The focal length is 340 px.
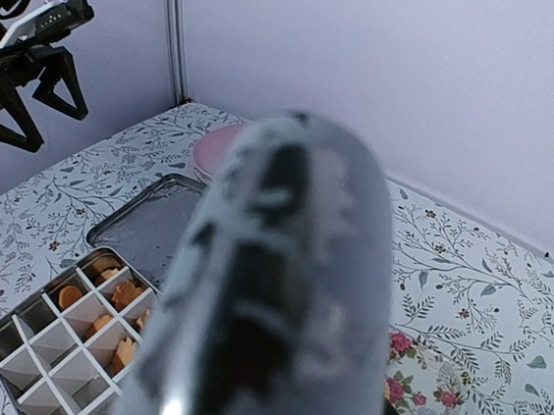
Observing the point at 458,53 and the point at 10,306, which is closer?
the point at 10,306

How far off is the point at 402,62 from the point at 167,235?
425mm

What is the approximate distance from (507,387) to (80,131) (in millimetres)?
862

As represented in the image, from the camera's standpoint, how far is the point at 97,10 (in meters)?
0.544

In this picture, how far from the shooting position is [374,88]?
50.8 cm

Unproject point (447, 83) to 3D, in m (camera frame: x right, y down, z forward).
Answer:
(0.250, -0.184, 0.427)

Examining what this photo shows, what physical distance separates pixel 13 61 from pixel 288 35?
0.455 m

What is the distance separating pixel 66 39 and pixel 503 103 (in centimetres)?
77.9

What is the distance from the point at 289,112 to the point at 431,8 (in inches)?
13.30

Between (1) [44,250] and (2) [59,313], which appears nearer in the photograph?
(2) [59,313]

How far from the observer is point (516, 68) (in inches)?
13.73

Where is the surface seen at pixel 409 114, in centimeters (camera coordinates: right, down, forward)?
(21.0, -15.0, 49.3)

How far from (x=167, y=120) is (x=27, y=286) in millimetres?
470

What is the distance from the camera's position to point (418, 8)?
395 millimetres

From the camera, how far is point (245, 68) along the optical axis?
2.149 ft

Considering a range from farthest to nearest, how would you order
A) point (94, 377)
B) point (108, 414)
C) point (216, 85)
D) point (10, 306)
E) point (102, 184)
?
point (216, 85)
point (102, 184)
point (10, 306)
point (94, 377)
point (108, 414)

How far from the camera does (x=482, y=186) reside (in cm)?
46.5

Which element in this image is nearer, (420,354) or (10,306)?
(420,354)

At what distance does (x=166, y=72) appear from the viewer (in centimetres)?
76.0

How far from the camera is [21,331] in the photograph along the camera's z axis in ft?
0.801

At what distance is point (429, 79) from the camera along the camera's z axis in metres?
0.442

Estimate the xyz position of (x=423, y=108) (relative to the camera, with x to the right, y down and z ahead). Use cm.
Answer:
(22.7, -15.5, 47.0)

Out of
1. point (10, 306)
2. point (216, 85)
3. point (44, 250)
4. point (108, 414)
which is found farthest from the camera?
point (216, 85)
